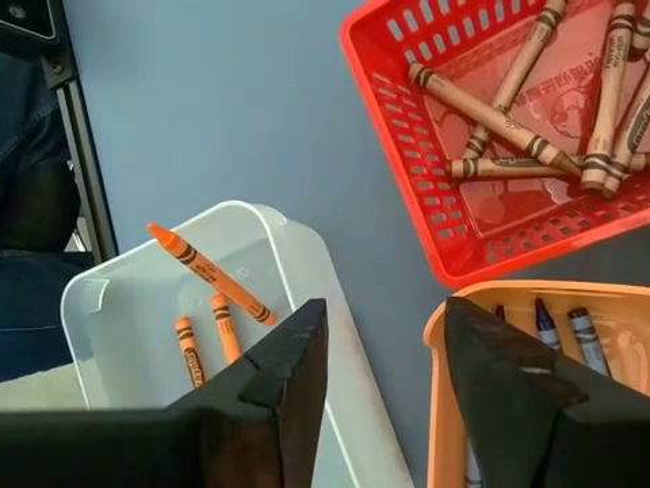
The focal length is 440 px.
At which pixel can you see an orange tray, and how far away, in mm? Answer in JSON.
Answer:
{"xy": [623, 353], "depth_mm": 179}

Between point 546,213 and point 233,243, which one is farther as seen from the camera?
point 233,243

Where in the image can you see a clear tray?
[136,312]

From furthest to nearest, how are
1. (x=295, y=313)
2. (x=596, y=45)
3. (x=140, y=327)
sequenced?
1. (x=140, y=327)
2. (x=596, y=45)
3. (x=295, y=313)

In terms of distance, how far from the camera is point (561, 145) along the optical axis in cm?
18.7

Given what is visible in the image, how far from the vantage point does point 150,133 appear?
0.930 feet

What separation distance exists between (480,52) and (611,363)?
0.493 ft

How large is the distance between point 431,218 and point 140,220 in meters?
0.202

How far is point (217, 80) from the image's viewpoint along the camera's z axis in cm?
26.2

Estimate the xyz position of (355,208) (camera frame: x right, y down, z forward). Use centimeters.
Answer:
(1.6, -1.9, 23.0)

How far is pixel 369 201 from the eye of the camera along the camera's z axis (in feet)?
0.744

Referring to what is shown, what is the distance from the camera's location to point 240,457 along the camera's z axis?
0.040 metres

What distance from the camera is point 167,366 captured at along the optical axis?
0.847ft

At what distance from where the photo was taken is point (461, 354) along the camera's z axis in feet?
0.306

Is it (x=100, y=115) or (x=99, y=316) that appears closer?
(x=99, y=316)

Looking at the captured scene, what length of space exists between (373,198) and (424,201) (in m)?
0.062

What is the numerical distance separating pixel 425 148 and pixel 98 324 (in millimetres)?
185

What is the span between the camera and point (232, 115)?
258 mm

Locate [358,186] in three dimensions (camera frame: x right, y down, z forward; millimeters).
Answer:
(18, -30, 229)
